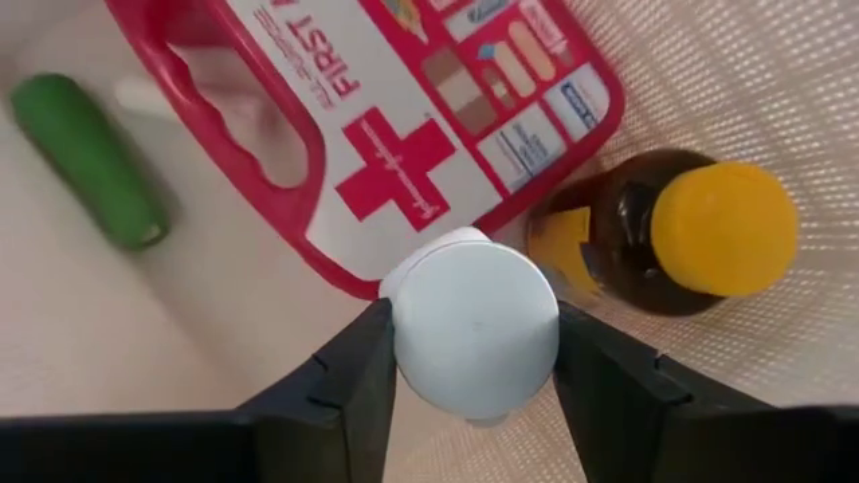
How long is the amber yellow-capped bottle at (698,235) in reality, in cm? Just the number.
10.1
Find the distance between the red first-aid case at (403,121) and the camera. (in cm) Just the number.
18.2
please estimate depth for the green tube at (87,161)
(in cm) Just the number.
22.5
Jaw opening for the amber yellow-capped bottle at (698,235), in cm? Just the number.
6.6
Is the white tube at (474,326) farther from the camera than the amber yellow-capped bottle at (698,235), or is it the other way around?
amber yellow-capped bottle
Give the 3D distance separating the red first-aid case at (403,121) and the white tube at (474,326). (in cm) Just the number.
11.3
